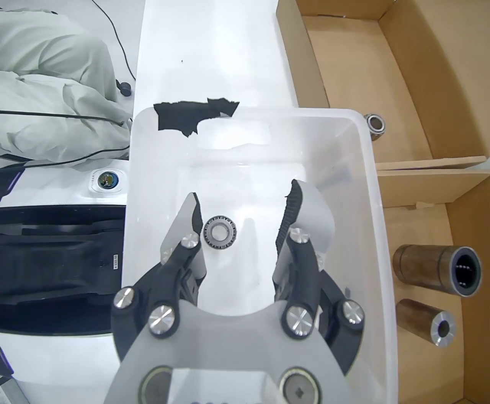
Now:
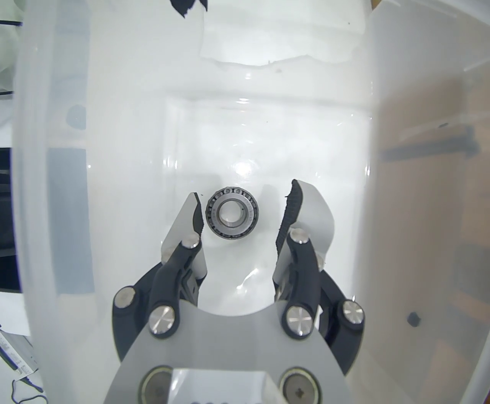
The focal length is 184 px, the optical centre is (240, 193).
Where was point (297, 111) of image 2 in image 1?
[256, 168]
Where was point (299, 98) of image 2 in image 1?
[257, 161]
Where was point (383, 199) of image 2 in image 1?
hidden
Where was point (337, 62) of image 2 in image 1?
[279, 138]
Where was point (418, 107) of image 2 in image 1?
[322, 159]
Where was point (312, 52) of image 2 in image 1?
[263, 134]
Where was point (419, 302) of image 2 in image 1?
[347, 279]
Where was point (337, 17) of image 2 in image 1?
[276, 112]
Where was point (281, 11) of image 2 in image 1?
[242, 114]
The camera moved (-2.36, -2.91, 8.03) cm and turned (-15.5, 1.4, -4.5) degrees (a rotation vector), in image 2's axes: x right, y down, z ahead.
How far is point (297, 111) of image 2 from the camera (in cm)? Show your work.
Same point in image 1: (256, 168)
Lens distortion: small
With the camera's turn undone = (256, 168) rotated by (15.5, -1.4, 4.5) degrees = (257, 115)
Disparity in x = 257 - 297 = -40 px
Pixels from centre = 257 - 240 = 17 px
Depth = (focal length * move right - pixels from centre * move ahead) / disparity = (184 * (-2.36) - 17 * 8.03) / (-40) = (-434.24 - 136.51) / (-40) = -570.75 / (-40) = 14.3 cm
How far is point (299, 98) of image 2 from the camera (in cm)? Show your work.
Same point in image 1: (257, 161)
Lens distortion: small
With the camera's turn undone = (257, 161) rotated by (15.5, -1.4, 4.5) degrees = (259, 107)
Disparity in x = 259 - 299 = -40 px
Pixels from centre = 259 - 240 = 19 px
Depth = (focal length * move right - pixels from centre * move ahead) / disparity = (184 * (-2.36) - 19 * 8.03) / (-40) = (-434.24 - 152.57) / (-40) = -586.81 / (-40) = 14.7 cm
